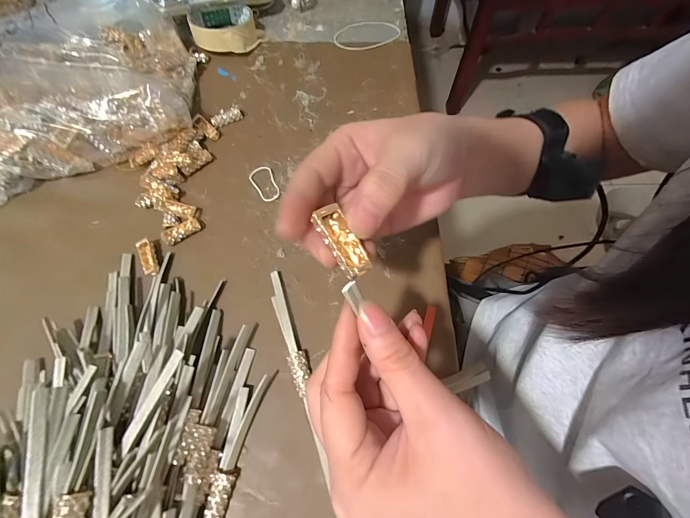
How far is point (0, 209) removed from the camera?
334mm

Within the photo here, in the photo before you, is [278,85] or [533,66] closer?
[278,85]

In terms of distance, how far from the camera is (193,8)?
416 millimetres

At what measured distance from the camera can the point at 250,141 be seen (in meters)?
0.368

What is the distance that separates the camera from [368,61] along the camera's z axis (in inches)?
16.64

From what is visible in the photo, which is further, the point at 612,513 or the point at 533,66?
the point at 533,66

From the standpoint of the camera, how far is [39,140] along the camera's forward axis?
12.33 inches

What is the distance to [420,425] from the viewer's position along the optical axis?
0.130 m

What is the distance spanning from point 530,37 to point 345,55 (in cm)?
106.2

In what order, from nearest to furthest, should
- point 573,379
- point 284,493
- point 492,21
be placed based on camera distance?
1. point 284,493
2. point 573,379
3. point 492,21

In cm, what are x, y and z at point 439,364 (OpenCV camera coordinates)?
(8.0, 8.8, 26.7)

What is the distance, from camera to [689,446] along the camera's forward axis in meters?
0.173

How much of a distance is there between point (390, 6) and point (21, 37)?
458 mm

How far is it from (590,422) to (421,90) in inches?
63.84

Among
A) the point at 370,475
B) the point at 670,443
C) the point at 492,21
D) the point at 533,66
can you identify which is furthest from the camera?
the point at 533,66

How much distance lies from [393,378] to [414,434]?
0.075 feet

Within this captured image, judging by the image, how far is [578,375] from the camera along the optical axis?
0.905 ft

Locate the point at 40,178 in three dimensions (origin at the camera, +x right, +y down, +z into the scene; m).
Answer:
(-0.321, -0.085, 0.335)

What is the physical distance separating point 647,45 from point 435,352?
1886 mm

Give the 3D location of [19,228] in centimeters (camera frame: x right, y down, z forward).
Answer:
(-33.9, -3.1, 33.0)

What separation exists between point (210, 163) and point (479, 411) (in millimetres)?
423

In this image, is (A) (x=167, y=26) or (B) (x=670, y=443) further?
(A) (x=167, y=26)

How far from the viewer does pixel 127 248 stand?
1.033 ft
